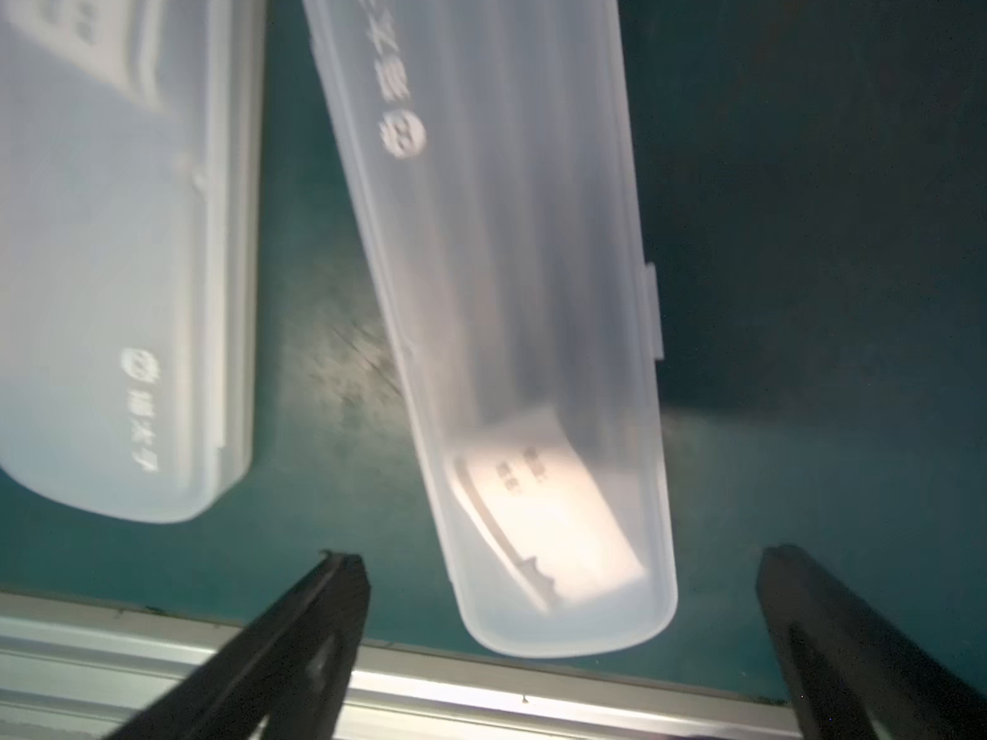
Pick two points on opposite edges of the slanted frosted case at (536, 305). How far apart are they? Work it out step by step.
Physical size ≈ 8.7 cm
Edge pixels: (385, 326), (653, 290)
Size in the image = √((653 - 385)² + (326 - 290)²) = 270 px
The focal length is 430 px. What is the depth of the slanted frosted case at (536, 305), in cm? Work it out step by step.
Depth = focal length · physical size / size in the image = 430 · 8.7 / 270 = 13.9 cm
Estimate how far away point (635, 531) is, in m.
0.153
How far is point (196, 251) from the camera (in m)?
0.131
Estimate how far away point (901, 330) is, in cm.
13.7
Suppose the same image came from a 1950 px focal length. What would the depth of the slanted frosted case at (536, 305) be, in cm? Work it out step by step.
Depth = focal length · physical size / size in the image = 1950 · 8.7 / 270 = 62.8 cm
